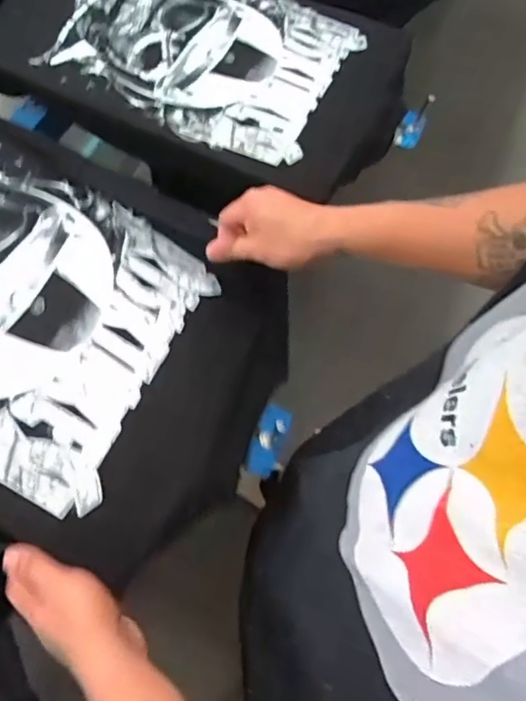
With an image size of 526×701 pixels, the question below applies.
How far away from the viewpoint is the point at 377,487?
384 mm

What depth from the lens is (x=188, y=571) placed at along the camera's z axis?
1067mm

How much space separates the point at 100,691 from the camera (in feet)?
1.396

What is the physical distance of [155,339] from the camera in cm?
61.3

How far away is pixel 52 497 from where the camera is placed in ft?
1.778

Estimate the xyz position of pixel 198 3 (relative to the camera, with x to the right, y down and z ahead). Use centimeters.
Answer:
(-10.5, -61.0, 84.3)

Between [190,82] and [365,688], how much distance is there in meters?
0.768

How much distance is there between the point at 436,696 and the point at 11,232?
1.955 ft

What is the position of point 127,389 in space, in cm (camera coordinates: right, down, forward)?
(-14.9, 3.8, 59.0)

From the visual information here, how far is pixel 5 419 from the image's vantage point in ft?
1.830

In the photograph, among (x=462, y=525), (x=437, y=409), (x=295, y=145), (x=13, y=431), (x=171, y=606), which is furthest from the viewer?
(x=171, y=606)

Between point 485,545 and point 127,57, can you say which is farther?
point 127,57

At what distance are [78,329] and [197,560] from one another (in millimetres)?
618

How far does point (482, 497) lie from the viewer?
0.290 m

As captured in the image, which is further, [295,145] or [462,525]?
[295,145]

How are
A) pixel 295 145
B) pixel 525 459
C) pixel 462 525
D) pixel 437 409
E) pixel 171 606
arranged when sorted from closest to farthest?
1. pixel 525 459
2. pixel 462 525
3. pixel 437 409
4. pixel 295 145
5. pixel 171 606

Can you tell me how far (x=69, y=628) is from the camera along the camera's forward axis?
451mm

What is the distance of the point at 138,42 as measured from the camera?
2.555 feet

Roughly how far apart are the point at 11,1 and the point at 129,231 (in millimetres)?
571

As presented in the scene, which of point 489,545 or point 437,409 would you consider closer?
point 489,545

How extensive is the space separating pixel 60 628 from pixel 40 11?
3.093ft

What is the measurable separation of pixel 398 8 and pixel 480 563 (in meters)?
1.090

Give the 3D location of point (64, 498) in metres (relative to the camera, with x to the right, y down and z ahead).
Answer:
(-0.198, 0.141, 0.543)
